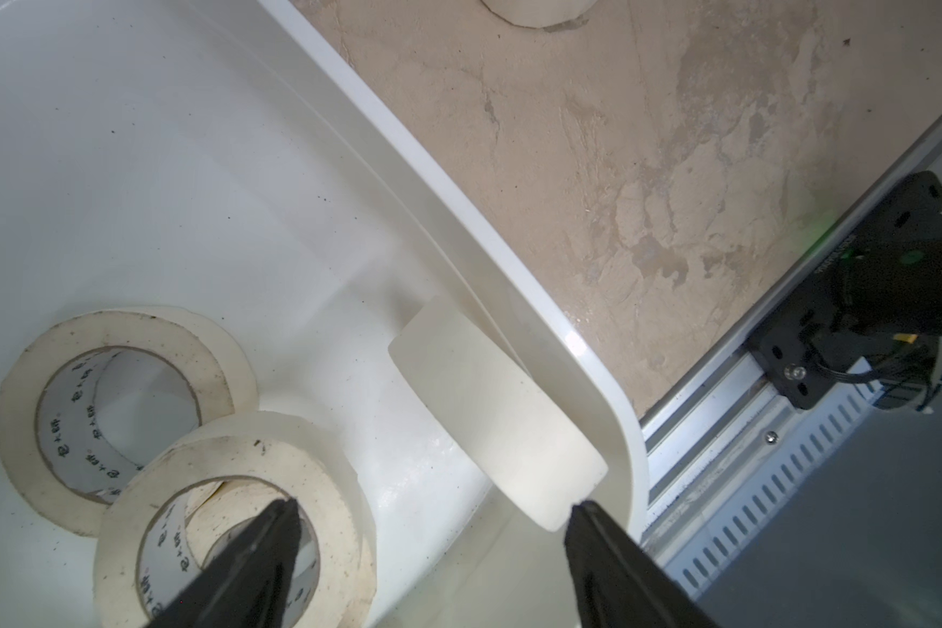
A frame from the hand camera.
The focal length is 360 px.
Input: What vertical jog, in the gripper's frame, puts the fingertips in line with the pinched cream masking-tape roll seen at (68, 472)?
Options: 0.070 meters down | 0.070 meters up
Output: 0.070 meters down
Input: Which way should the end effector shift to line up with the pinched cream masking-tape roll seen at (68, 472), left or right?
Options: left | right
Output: left
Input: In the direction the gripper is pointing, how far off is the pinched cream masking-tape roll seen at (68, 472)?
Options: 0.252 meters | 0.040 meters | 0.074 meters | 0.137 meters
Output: 0.074 meters
